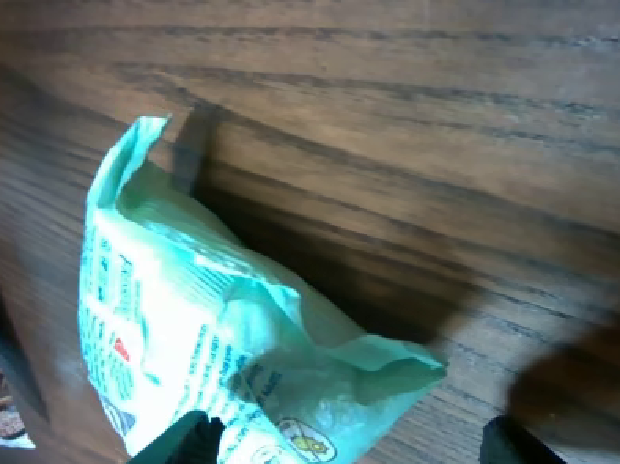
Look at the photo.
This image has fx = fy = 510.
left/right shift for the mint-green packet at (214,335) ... left 1 inch
